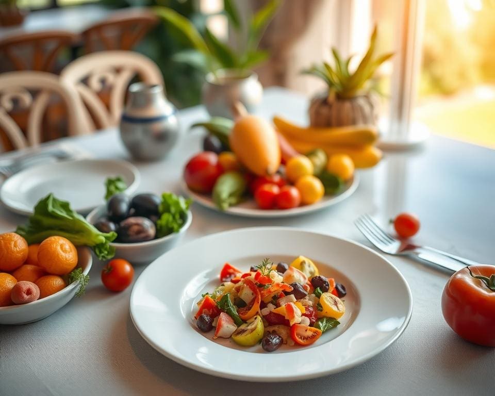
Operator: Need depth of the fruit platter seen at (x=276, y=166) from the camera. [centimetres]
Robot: 116.7 cm.
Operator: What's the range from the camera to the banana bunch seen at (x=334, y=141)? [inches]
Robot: 49.0 in.
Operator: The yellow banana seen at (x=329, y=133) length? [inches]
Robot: 6.0 in.
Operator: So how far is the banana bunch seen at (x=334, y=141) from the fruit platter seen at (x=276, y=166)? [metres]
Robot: 0.128 m.
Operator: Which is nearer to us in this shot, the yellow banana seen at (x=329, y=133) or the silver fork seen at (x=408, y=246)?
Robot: The silver fork.
